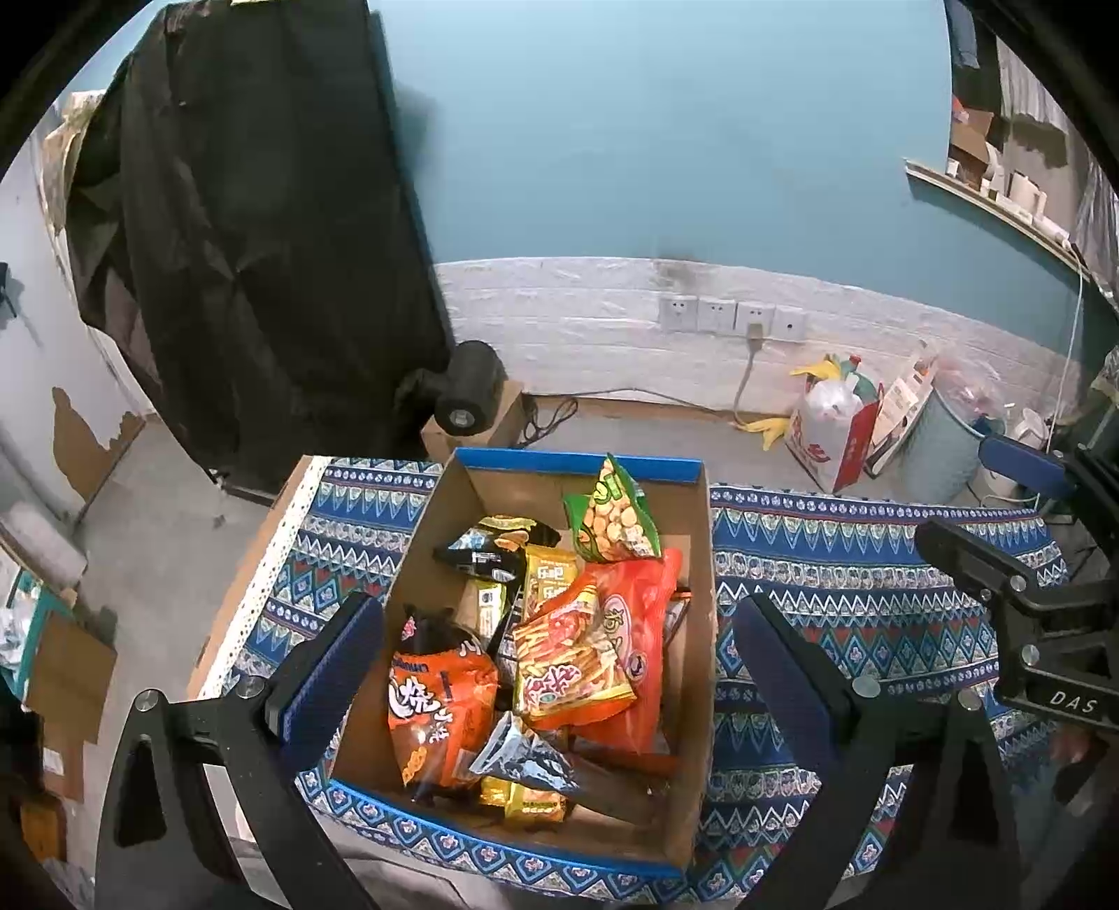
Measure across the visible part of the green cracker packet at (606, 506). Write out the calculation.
True span: about 6.7 cm
Edge pixels: (598, 473), (621, 560)
Span in pixels = sqrt((621 - 598)^2 + (560 - 473)^2) = 90 px
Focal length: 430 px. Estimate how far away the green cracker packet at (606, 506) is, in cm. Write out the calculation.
Distance = focal length * true span / span in pixels = 430 * 6.7 / 90 = 32.0 cm
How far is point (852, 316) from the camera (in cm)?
74.7
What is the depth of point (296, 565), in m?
0.45
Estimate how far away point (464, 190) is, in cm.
74.2
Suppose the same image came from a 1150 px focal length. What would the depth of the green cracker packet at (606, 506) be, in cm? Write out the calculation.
Distance = focal length * true span / span in pixels = 1150 * 6.7 / 90 = 85.6 cm
